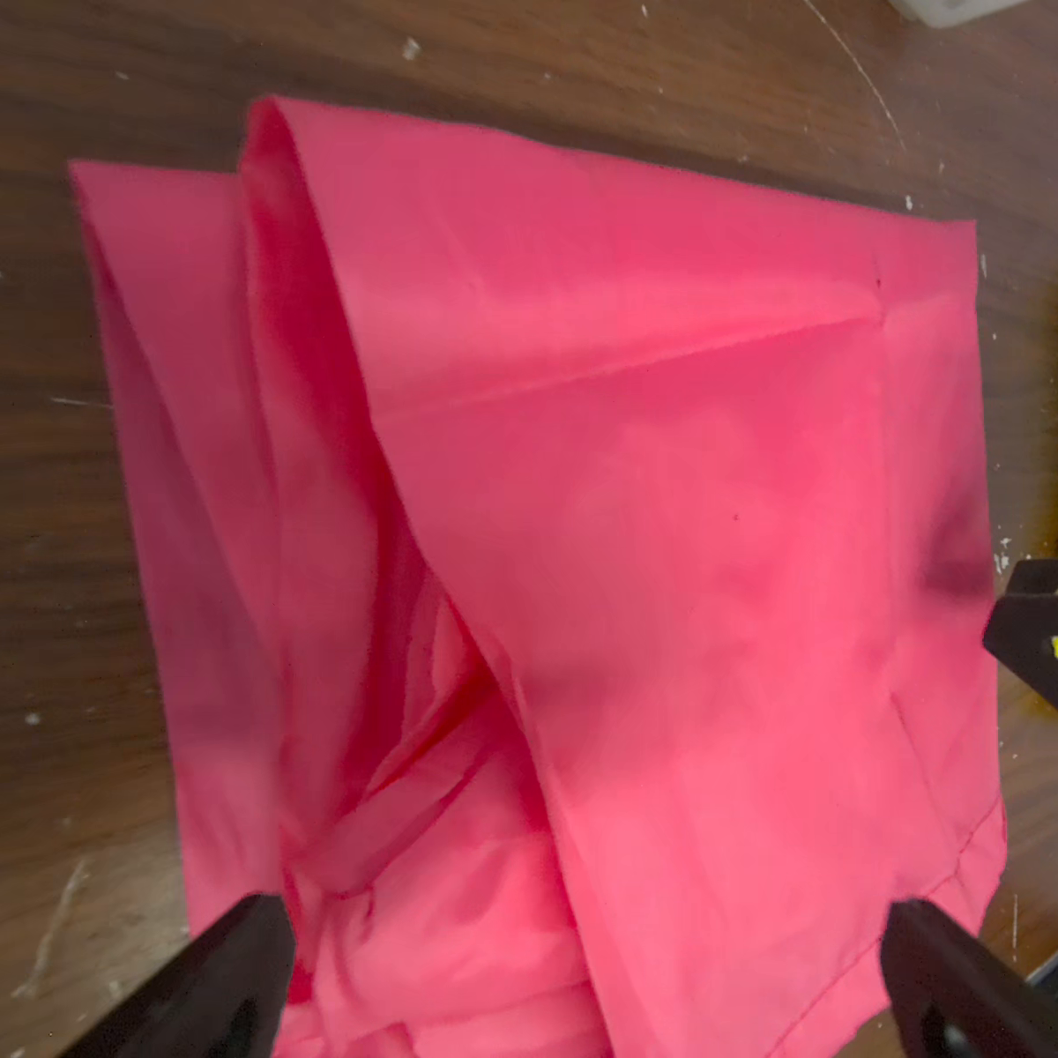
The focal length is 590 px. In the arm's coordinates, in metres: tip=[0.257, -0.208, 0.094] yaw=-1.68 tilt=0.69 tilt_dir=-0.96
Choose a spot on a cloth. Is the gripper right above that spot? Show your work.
Cloth: at (550, 420)
Spot straight below the gripper: (492, 807)
Gap right in the image: about 0.010 m
Gap up in the image: about 0.078 m
Image right, in the arm's axes = (cos(yaw), sin(yaw)) = (cos(-1.68), sin(-1.68)) = (-0.109, -0.994)
Image up, in the arm's axes = (-sin(yaw), cos(yaw)) = (0.994, -0.109)
Move = gap right * image right + gap up * image up = 0.010 * (-0.109, -0.994) + 0.078 * (0.994, -0.109) = (0.076, -0.018) m
Target = tip + move = (0.257, -0.208) + (0.076, -0.018) = (0.333, -0.226) m
Length of the move = sqrt(0.076^2 + (-0.018)^2) = 0.078 m
Lined up (within 0.02 m)? 0.078 >= 0.02, so no
